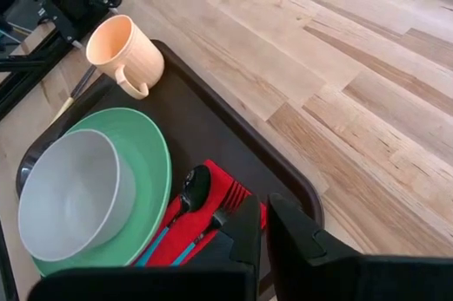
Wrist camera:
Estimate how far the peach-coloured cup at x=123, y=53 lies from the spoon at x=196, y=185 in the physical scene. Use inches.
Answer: 8.3 inches
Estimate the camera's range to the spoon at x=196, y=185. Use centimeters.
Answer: 34.1 centimeters
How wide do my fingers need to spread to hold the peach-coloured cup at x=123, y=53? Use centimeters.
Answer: 7.8 centimeters
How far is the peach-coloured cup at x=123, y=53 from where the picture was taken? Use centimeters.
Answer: 38.4 centimeters
